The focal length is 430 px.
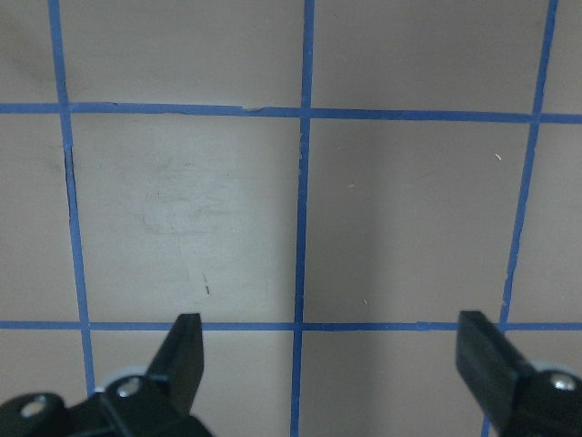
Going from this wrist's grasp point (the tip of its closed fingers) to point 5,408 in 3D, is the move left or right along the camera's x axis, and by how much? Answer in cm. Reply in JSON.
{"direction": "left", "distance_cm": 7.6}

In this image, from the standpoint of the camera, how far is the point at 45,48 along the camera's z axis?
40.5cm

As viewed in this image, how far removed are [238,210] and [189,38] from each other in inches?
6.90

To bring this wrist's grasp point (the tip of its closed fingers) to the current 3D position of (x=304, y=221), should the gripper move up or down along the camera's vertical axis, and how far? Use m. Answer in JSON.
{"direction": "up", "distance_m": 0.034}

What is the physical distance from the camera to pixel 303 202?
0.452 meters

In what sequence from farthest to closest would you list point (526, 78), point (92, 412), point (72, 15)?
1. point (526, 78)
2. point (72, 15)
3. point (92, 412)

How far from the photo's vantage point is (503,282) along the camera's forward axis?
1.590ft

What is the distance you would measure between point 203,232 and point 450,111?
28.7 cm

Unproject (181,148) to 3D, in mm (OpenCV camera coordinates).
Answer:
(-119, -69, 433)

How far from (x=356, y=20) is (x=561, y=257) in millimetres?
344

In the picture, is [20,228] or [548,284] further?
[548,284]

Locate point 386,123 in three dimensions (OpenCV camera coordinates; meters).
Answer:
(0.090, -0.096, 0.435)

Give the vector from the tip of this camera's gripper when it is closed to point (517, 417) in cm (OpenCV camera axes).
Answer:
(3.0, -0.1, -8.0)

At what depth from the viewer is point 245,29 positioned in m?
0.408

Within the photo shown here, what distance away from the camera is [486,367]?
4.74 inches

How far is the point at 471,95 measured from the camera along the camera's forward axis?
0.432m

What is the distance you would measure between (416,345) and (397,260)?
10.9 cm

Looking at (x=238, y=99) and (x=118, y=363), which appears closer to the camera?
(x=238, y=99)

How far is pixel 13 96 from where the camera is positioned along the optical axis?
0.414 meters

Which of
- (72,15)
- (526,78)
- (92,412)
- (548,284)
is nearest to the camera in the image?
(92,412)

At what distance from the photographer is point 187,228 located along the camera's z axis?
454 millimetres

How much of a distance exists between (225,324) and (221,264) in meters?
0.072

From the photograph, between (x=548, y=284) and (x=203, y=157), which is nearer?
(x=203, y=157)

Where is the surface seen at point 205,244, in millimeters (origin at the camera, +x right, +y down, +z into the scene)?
(-101, 30, 459)

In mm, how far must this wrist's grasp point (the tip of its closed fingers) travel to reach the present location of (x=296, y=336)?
346

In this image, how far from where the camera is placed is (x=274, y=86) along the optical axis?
16.62 inches

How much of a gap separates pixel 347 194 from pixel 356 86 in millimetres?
110
